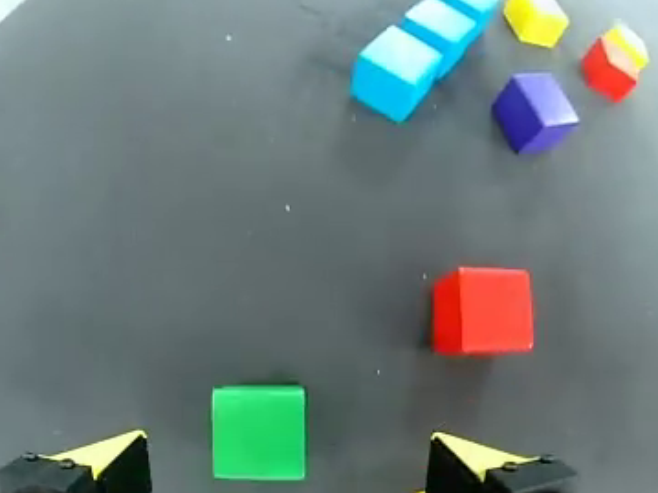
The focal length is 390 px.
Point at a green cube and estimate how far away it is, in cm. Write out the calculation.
Pixel: (257, 433)
Edge pixels: (211, 433), (307, 433)
Span in pixels = 307 - 211 = 96 px
Real span ~ 3.1 cm
Depth = focal length * real span / span in pixels = 390 * 3.1 / 96 = 12.6 cm
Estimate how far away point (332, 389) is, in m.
0.149
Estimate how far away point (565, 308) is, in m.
0.150
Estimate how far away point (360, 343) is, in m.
0.151
